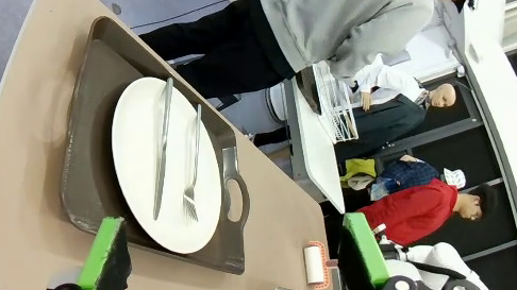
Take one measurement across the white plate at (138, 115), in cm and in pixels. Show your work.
True span ≈ 25.0 cm
Opposite edges: (142, 79), (190, 252)
Span in pixels = √((190 − 142)² + (252 − 79)²) = 180 px
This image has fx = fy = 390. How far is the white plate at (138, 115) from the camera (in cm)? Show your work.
Distance from the camera = focal length × true span / span in pixels = 390 × 25.0 / 180 = 54.2 cm
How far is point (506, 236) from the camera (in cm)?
324.0
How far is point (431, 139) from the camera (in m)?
4.27
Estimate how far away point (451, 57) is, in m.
4.07
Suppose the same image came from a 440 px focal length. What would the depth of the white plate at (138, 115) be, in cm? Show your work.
Distance from the camera = focal length × true span / span in pixels = 440 × 25.0 / 180 = 61.1 cm
